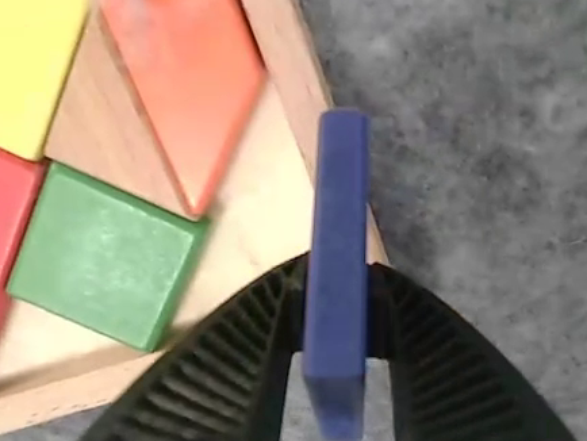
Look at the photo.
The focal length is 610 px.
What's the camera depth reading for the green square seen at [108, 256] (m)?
0.142 metres from the camera.
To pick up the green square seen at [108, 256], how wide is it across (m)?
It measures about 0.037 metres.
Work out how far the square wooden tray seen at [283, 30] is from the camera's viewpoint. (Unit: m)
I'd say 0.127 metres.
